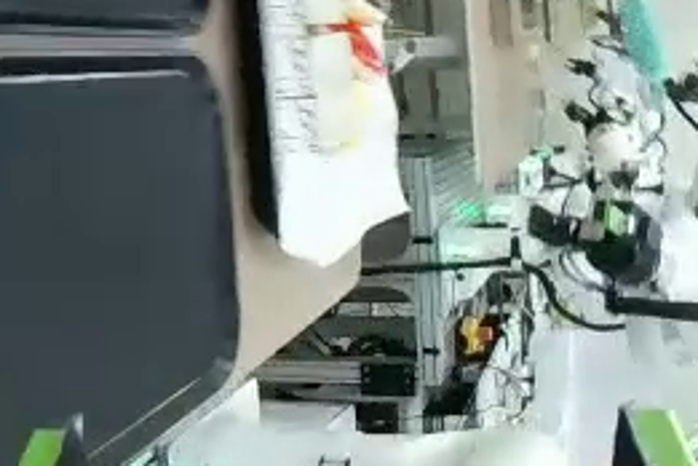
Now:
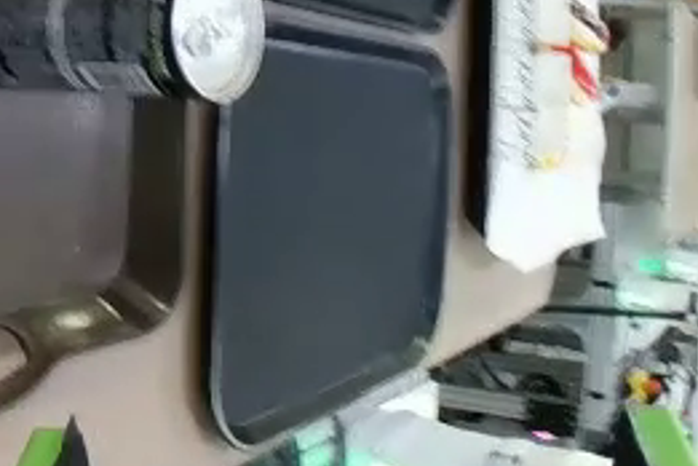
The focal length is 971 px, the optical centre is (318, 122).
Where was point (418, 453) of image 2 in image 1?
[244, 462]
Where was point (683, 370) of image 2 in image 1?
[516, 311]
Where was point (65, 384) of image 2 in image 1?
out of view
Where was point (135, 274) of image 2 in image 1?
out of view
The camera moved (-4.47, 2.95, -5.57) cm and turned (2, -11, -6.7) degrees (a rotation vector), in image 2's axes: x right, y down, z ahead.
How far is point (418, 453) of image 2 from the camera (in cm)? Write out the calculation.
In image 1: (244, 462)
Lens distortion: too large to triangulate
Depth by eye ~ 107.1 cm
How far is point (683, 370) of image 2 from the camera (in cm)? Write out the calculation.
In image 1: (516, 311)
Lens distortion: too large to triangulate
Depth by eye ~ 272.1 cm
